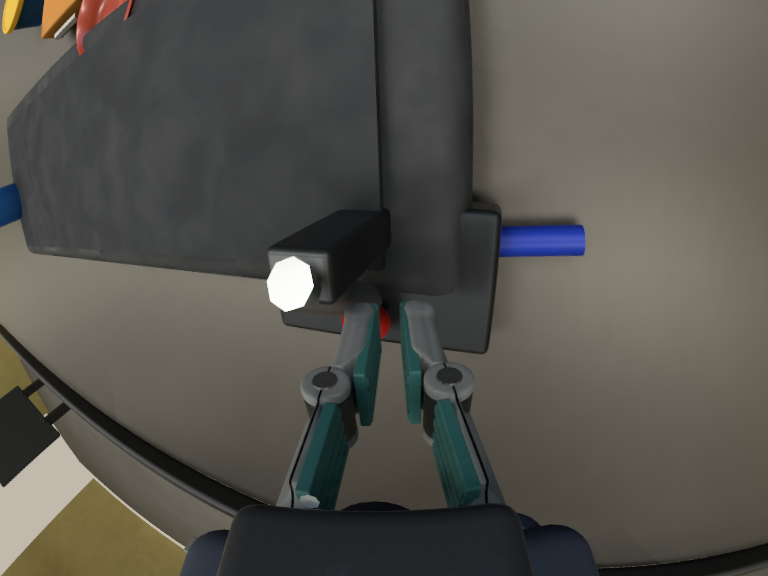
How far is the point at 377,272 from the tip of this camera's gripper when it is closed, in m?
0.055

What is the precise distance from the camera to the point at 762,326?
0.139 m

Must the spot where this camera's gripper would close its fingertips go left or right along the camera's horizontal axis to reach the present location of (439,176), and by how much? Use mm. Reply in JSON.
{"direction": "right", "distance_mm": 23}

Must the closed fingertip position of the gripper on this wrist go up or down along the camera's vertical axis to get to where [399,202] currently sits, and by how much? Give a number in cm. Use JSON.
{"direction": "up", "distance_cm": 6.2}

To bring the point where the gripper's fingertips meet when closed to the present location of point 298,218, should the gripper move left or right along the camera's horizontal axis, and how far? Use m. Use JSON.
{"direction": "left", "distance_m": 0.045}

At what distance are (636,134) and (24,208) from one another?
0.646 meters

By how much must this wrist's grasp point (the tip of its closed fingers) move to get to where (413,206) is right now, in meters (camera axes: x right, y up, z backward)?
(0.012, 0.060, -0.025)

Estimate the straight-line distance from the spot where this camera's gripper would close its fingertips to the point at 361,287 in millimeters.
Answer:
33

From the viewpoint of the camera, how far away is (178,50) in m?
0.152

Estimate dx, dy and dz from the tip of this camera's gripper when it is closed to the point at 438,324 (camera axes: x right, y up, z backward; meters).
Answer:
(0.027, 0.003, -0.052)

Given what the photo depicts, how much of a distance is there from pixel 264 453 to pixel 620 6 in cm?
47.8

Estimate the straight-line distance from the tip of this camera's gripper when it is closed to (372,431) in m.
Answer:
0.171

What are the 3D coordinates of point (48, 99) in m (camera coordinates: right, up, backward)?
(-0.341, 0.191, -0.206)

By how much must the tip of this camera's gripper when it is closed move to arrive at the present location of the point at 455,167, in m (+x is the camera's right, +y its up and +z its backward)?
(0.030, 0.076, -0.014)

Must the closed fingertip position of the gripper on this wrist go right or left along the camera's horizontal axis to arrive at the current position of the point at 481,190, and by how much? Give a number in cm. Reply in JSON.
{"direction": "right", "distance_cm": 4.9}

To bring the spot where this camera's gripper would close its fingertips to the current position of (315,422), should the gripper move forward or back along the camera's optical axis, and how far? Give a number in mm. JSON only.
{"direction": "back", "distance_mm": 48}

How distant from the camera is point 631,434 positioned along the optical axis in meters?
0.203

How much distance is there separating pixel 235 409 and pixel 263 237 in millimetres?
228

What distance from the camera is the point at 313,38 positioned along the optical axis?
13.3cm

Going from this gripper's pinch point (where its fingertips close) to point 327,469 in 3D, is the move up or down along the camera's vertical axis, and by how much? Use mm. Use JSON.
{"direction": "down", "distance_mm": 23}
